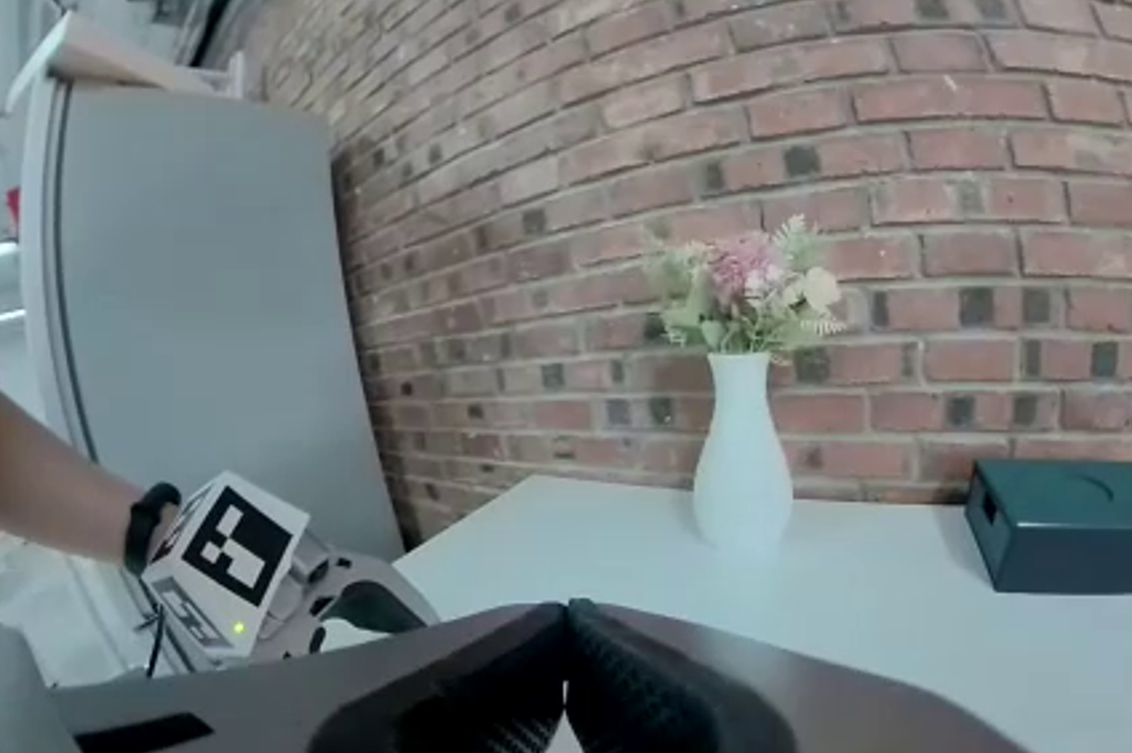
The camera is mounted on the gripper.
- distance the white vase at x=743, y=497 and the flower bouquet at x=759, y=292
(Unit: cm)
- 19.9 cm.
